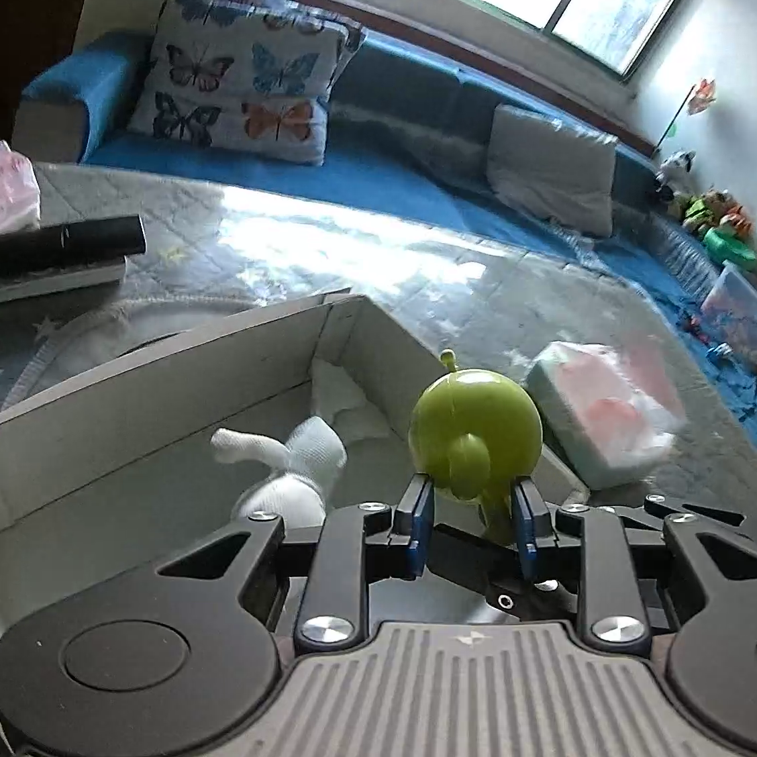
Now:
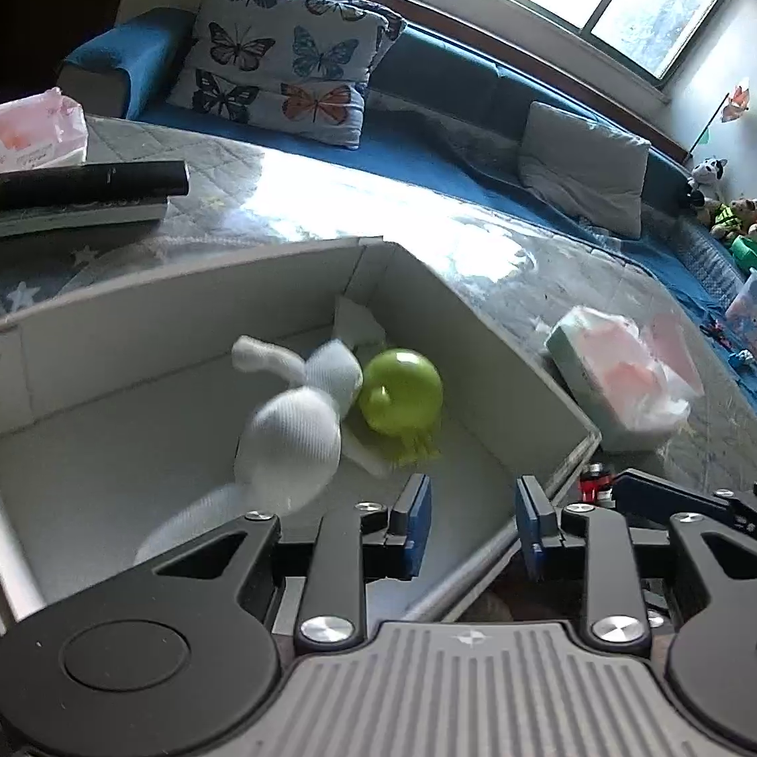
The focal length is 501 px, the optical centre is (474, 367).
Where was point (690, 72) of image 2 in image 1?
[654, 66]
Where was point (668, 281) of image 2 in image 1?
[643, 279]
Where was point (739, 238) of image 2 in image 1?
[712, 230]
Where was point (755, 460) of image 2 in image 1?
[739, 471]
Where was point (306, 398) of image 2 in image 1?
[289, 487]
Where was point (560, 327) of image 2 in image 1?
[538, 363]
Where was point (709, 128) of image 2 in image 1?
[676, 121]
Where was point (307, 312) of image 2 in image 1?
[280, 377]
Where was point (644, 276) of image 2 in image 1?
[618, 287]
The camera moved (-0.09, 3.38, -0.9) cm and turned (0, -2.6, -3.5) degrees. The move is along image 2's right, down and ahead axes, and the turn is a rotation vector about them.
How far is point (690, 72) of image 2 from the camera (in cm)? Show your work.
In image 1: (654, 66)
Lens distortion: too large to triangulate
Depth by eye ~ 243.9 cm
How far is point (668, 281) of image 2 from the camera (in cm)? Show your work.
In image 1: (643, 279)
Lens distortion: too large to triangulate
Depth by eye ~ 182.6 cm
